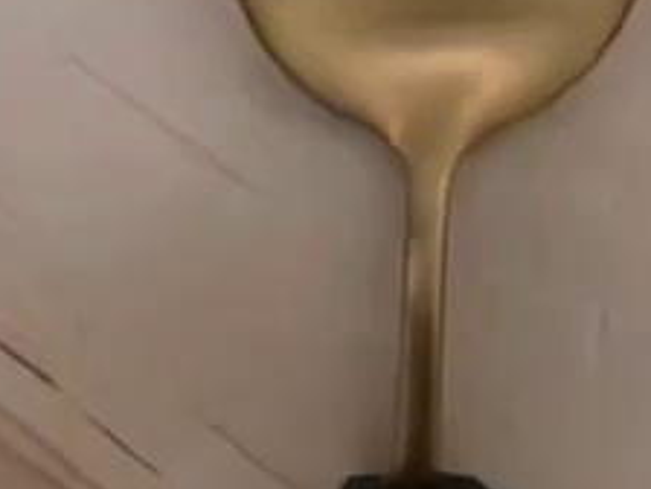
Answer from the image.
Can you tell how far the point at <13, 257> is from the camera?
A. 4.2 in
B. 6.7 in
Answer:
A
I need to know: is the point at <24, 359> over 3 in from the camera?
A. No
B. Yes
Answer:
B
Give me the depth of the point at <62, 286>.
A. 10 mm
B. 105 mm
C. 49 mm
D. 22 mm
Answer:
B
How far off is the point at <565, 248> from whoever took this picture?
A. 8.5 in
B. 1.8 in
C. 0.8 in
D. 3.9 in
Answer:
D
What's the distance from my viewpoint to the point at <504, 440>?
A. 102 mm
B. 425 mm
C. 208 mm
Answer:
A
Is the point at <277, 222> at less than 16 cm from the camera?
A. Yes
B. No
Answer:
A
